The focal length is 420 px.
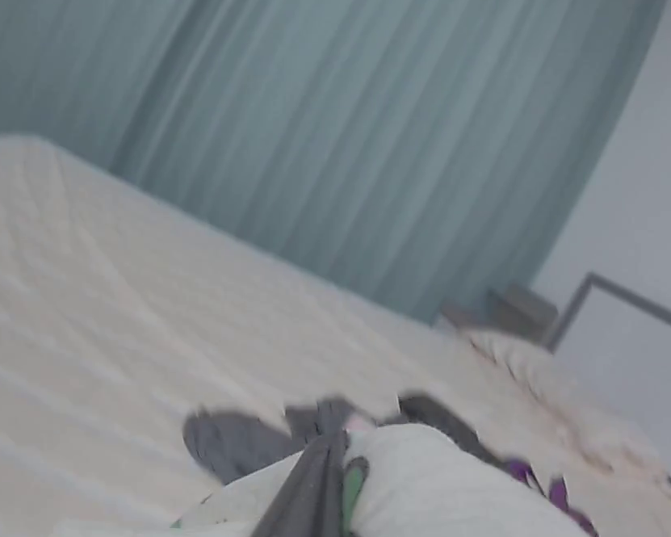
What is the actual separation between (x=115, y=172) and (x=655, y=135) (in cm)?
219.2

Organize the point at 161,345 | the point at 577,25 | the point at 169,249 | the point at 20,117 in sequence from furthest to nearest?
the point at 577,25, the point at 20,117, the point at 169,249, the point at 161,345

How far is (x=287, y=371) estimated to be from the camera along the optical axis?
26.62 inches

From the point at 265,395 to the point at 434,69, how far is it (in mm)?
1353

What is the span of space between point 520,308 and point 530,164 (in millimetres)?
635

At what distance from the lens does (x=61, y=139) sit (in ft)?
4.247

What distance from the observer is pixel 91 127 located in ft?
4.267

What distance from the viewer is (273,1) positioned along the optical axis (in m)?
1.254

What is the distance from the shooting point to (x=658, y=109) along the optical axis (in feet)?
4.856

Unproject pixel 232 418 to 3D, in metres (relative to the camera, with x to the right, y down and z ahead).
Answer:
(-0.120, 0.177, 0.476)

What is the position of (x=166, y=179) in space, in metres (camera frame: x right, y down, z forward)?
(-0.595, -0.303, 1.391)

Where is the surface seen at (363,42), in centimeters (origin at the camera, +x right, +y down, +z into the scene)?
(9.9, -80.6, 136.3)

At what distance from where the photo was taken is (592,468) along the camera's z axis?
84.8 centimetres

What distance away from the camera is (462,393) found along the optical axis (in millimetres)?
955

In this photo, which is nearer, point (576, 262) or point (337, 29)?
point (337, 29)

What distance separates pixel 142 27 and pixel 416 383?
1398mm

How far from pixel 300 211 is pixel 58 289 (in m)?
1.065

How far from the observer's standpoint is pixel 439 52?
4.679 ft

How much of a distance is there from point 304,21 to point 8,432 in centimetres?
142.3

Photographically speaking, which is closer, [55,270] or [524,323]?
[55,270]

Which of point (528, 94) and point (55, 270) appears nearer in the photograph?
point (55, 270)

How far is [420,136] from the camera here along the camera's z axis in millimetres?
1527

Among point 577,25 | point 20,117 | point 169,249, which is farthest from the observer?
point 577,25
